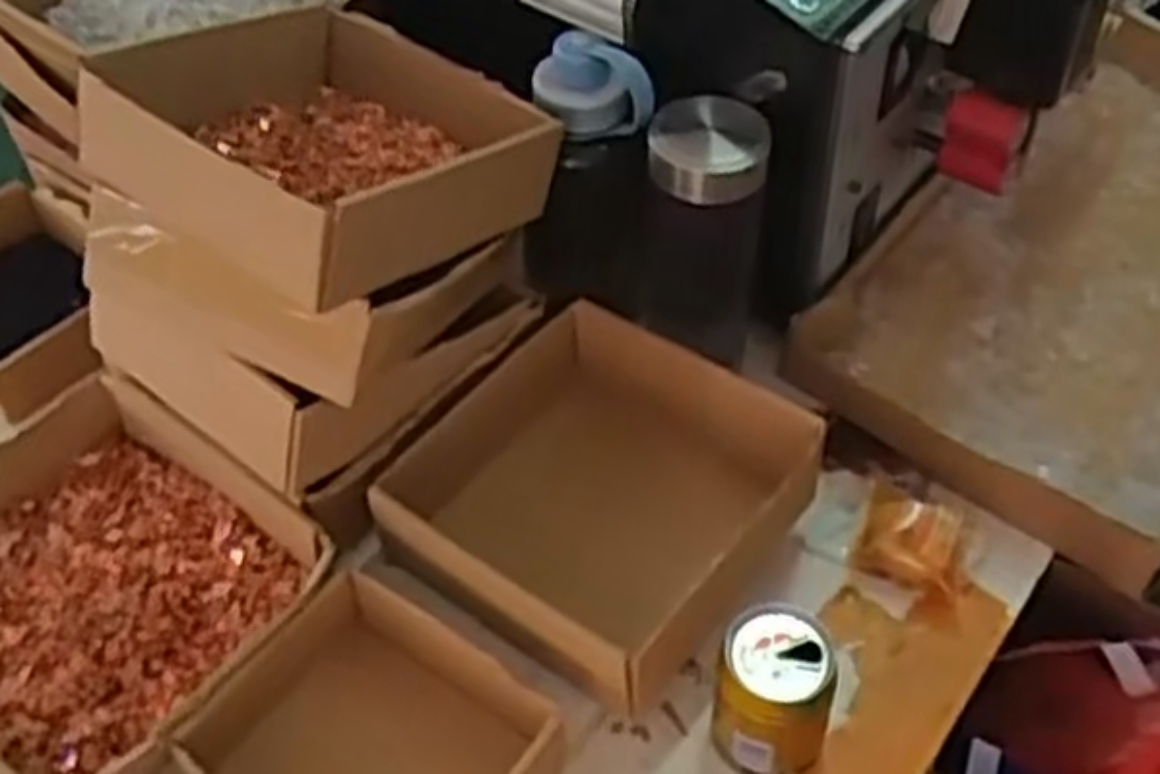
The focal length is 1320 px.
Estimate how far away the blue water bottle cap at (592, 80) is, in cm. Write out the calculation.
Edge pixels: (530, 88), (654, 89)
Real span ≈ 7.7 cm
Span in the image = √((654 - 530)² + (89 - 88)²) = 124 px
Distance from the camera = focal length · real span / span in the image = 1320 · 7.7 / 124 = 82.0 cm
